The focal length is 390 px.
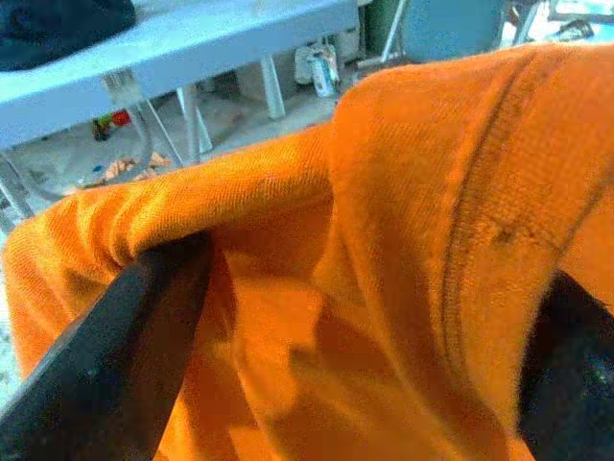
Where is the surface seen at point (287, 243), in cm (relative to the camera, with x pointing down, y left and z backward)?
(0.3, 0.5, -9.1)

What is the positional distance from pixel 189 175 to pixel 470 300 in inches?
2.26

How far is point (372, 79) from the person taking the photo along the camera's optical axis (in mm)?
67

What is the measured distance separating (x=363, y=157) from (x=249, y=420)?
99 mm

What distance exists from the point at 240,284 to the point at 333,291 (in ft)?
0.091

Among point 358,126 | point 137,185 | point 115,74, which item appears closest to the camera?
point 358,126

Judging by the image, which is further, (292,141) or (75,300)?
(75,300)

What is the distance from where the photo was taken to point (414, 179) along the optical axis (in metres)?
0.062

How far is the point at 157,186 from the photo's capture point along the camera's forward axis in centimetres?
8.1

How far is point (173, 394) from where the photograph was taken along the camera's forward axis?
0.080 metres

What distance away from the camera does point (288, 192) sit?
0.070 meters

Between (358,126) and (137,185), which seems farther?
(137,185)

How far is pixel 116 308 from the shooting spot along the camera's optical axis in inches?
2.55

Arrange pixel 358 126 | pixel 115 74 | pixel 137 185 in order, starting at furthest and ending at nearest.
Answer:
pixel 115 74
pixel 137 185
pixel 358 126

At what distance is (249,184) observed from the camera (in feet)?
0.252

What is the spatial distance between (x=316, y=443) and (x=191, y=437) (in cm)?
3.9

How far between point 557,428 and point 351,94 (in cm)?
6.5

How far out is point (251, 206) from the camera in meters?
0.077

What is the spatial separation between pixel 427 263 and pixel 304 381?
0.204ft

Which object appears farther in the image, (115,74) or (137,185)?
(115,74)

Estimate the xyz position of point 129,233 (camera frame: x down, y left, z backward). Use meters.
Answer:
(0.001, 0.038, -0.081)

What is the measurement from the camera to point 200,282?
92 mm

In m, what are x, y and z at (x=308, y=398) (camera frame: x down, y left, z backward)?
(0.048, 0.000, -0.110)
